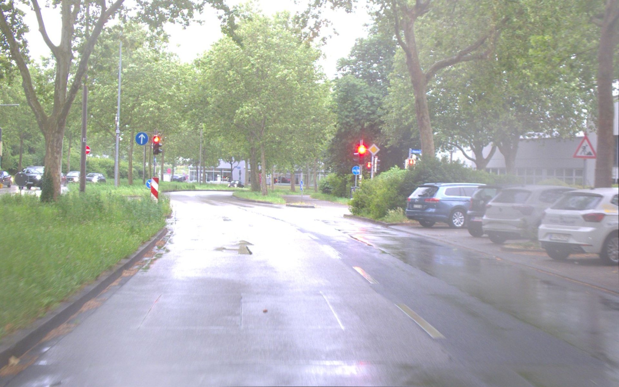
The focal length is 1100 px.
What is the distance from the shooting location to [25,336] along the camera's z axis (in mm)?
9131

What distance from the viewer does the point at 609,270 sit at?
1941 centimetres

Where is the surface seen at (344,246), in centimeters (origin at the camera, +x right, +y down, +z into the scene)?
(78, 118, 2302)

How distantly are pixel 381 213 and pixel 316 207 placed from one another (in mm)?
21866

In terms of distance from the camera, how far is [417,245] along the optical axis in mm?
35392

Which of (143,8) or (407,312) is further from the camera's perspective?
(143,8)

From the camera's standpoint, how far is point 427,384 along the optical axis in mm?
7748

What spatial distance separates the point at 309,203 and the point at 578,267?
43.0 m

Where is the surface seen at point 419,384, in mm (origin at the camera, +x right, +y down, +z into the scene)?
(790, 1367, 7790)

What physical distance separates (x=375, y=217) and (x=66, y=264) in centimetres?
3017

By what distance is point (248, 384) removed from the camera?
766 centimetres

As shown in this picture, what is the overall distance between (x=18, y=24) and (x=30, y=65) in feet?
4.83

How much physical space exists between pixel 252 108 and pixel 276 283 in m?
65.3

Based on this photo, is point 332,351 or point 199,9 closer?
point 332,351

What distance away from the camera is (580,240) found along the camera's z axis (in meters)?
20.6

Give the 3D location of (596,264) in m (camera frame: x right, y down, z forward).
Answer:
(5.51, 1.41, 21.04)

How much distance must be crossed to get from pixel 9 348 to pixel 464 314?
17.5 feet

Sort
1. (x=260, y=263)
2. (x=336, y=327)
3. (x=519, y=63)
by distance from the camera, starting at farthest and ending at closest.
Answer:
(x=519, y=63)
(x=260, y=263)
(x=336, y=327)

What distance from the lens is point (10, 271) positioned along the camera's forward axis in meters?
12.1

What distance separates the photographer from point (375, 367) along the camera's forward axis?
842cm

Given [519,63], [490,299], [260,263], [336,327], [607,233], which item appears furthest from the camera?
[519,63]

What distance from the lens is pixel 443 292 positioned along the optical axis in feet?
47.6

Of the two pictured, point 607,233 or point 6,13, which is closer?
point 607,233
